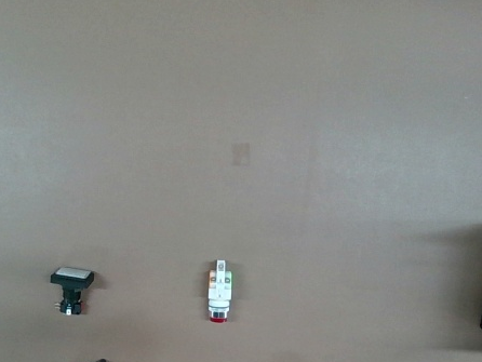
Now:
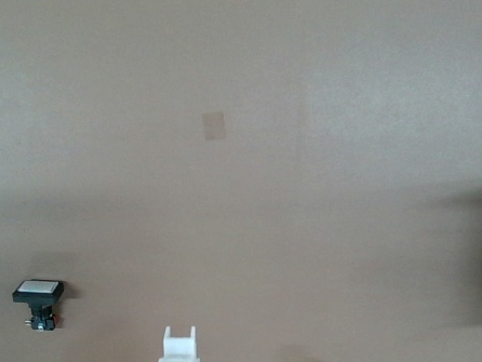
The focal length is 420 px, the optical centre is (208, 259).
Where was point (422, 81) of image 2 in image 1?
[411, 137]
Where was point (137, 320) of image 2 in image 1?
[154, 314]
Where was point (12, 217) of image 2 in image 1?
[60, 211]
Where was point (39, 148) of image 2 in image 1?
[93, 156]
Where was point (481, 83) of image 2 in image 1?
[458, 144]
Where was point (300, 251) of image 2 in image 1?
[303, 266]
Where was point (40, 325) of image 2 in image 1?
[68, 309]
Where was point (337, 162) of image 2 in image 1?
[339, 194]
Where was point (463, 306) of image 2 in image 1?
[439, 330]
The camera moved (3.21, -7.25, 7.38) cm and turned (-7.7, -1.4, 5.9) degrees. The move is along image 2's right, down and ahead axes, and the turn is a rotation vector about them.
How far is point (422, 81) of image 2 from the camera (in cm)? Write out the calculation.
Same point in image 1: (411, 137)
Lens distortion: small
Corrected for the turn = (411, 137) rotated by (7.7, 1.4, -5.9) degrees = (418, 48)
Disparity in y = 48 - 81 = -33 px
Pixels from centre = 48 - 259 = -211 px
Depth = (focal length · move down - pixels from centre · move ahead) / disparity = (420 · (-7.25) - (-211) · 7.38) / (-33) = (-3045 - (-1557.18)) / (-33) = -1487.82 / (-33) = 45.1 cm
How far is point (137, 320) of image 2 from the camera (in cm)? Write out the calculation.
Same point in image 1: (154, 314)
Lens distortion: small
Corrected for the turn = (154, 314) rotated by (7.7, 1.4, -5.9) degrees = (168, 262)
Disparity in y = 262 - 320 = -58 px
Pixels from centre = 262 - 259 = 3 px
Depth = (focal length · move down - pixels from centre · move ahead) / disparity = (420 · (-7.25) - 3 · 7.38) / (-58) = (-3045 - 22.14) / (-58) = -3067.14 / (-58) = 52.9 cm
